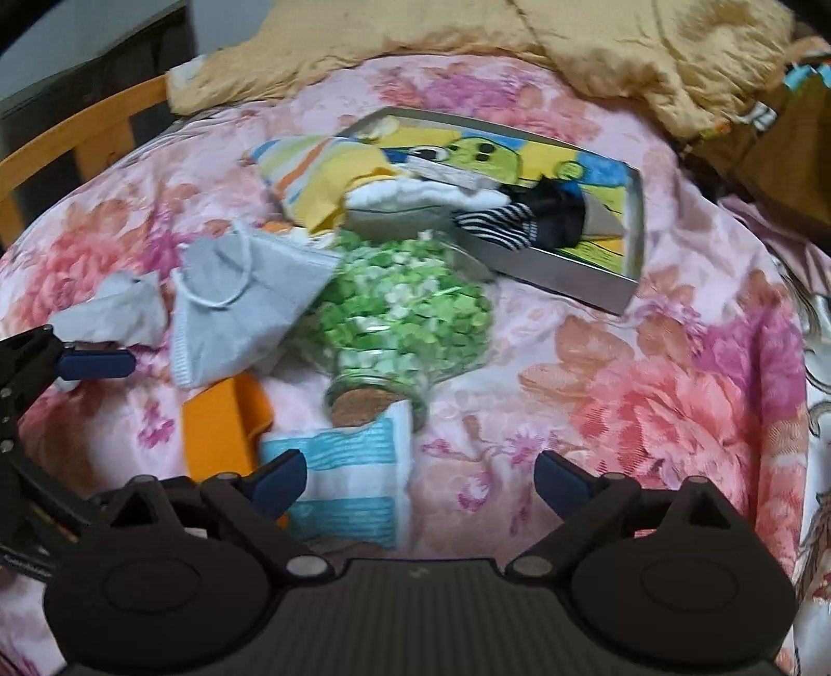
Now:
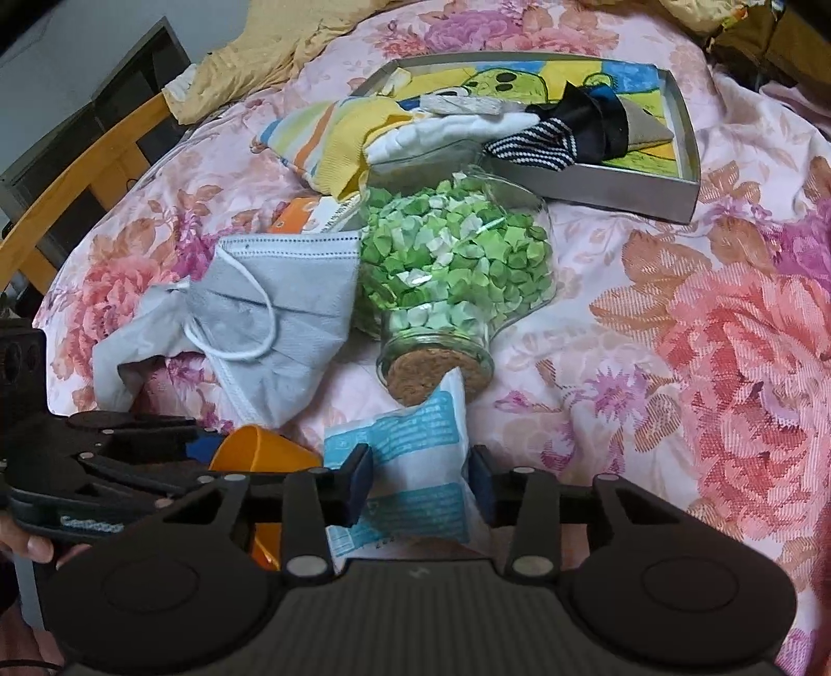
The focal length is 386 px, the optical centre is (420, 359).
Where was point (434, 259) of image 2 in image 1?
[389, 309]
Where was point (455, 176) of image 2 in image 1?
[420, 234]
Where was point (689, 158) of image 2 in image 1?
[636, 257]
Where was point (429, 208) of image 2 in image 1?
[392, 262]
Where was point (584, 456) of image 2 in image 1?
[497, 501]
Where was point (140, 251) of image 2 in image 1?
[110, 232]
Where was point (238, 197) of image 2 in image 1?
[213, 204]
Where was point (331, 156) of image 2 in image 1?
[314, 190]
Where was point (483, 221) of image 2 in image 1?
[440, 285]
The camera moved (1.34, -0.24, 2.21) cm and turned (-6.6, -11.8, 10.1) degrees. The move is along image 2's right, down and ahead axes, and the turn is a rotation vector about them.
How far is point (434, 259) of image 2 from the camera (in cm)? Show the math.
Same point in image 1: (389, 309)
Lens distortion: small
With the camera's turn undone = (389, 309) rotated by (6.6, 11.8, -10.1) degrees = (456, 262)
Shift in x = 456 - 434 = 22 px
Pixels from centre = 456 - 420 = 36 px
Depth = (focal length * move right - pixels from centre * move ahead) / shift = (386 * 1.34 - 36 * 2.21) / 22 = (517.24 - 79.56) / 22 = 437.68 / 22 = 19.9 cm
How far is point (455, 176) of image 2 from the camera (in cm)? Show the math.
Same point in image 1: (420, 234)
Lens distortion: too large to triangulate
Estimated depth ≈ 23.4 cm
